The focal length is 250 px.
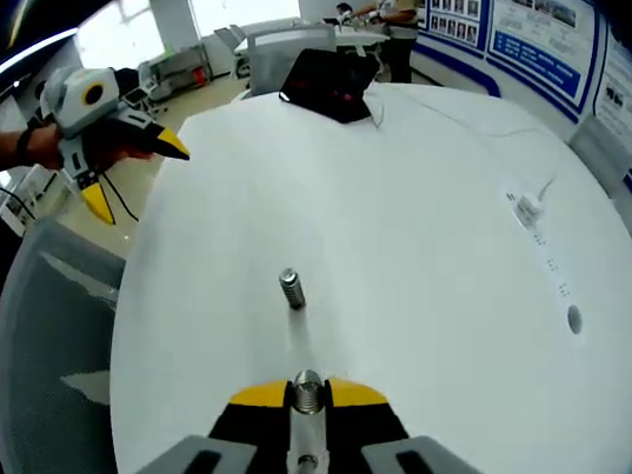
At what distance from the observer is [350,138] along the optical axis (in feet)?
1.30

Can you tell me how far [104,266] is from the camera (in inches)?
9.91

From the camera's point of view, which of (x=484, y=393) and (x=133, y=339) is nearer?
(x=484, y=393)

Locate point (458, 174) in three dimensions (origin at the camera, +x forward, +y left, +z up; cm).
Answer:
(33.1, -21.9, 10.2)

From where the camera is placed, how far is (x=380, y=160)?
13.92 inches

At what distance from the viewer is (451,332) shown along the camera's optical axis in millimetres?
197

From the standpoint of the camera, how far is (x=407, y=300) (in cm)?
22.2

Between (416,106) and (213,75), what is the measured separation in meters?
4.38

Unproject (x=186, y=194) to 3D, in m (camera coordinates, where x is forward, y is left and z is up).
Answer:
(0.346, 0.200, 0.071)

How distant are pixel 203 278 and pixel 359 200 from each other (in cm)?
20.8

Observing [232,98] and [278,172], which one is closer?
[278,172]

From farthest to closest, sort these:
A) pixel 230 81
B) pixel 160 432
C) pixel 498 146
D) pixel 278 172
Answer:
pixel 230 81
pixel 498 146
pixel 278 172
pixel 160 432

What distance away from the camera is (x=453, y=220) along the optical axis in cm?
27.7

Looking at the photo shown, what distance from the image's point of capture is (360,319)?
8.47 inches

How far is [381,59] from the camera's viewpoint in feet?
5.83

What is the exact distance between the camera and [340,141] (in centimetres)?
39.1

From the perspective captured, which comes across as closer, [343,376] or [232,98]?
[343,376]

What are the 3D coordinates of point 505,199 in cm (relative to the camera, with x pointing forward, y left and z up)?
(29.8, -29.2, 6.7)

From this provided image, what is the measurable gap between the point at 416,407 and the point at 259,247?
0.23 metres

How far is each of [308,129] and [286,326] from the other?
0.35 metres

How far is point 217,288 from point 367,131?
35.6 centimetres

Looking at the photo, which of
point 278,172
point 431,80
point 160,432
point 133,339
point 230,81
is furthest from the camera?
point 230,81

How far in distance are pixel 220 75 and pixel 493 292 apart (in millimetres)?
4780
